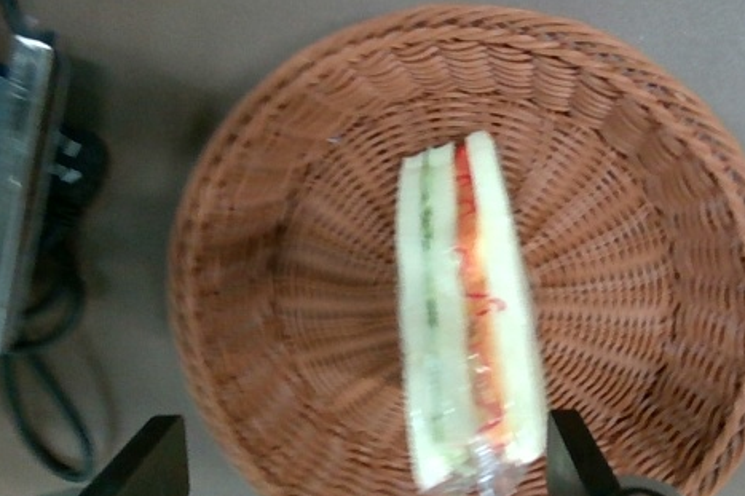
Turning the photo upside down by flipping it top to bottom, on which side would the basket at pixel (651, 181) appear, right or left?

right

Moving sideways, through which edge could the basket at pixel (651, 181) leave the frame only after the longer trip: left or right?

left

